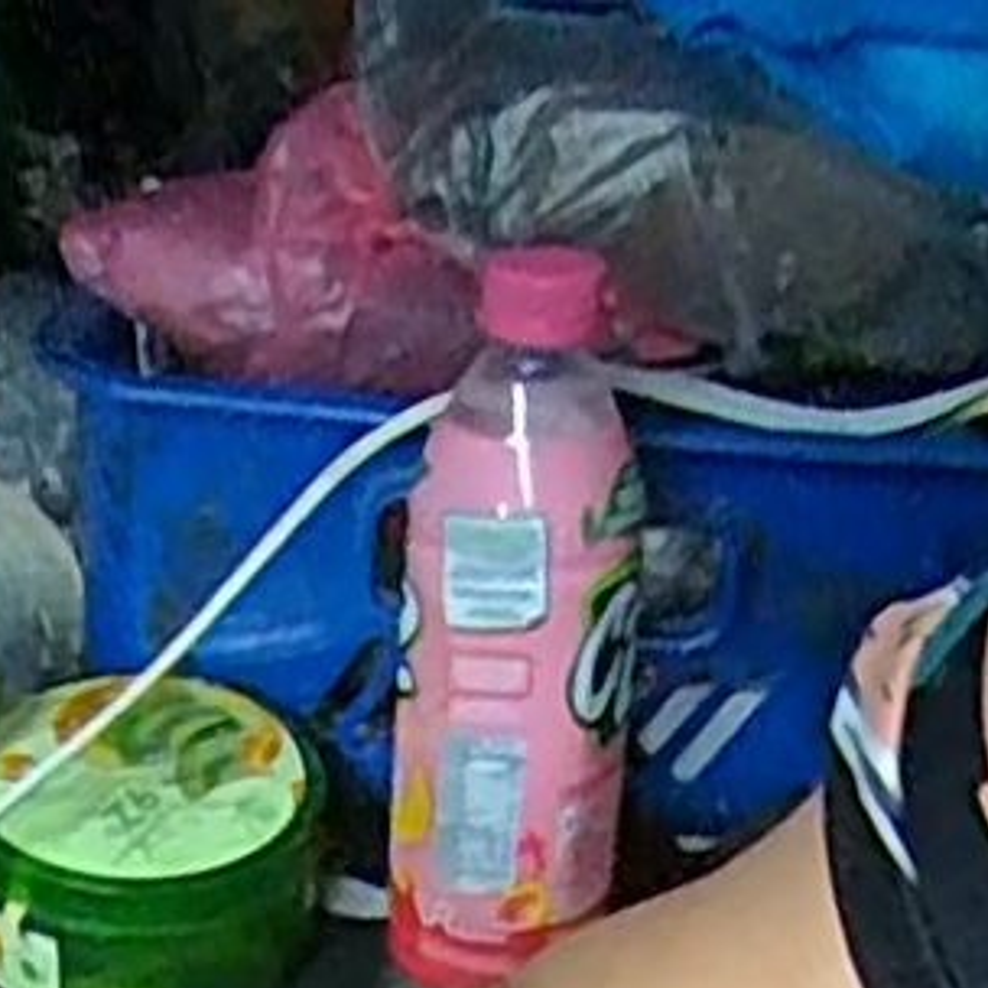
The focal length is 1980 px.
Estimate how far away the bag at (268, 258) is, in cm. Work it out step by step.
Opposite edges: (65, 264), (360, 114)
Actual size: about 10.3 cm
Size in pixels = sqrt((360 - 65)^2 + (264 - 114)^2) = 331 px
Distance from the camera = focal length * actual size / size in pixels = 1980 * 10.3 / 331 = 61.6 cm
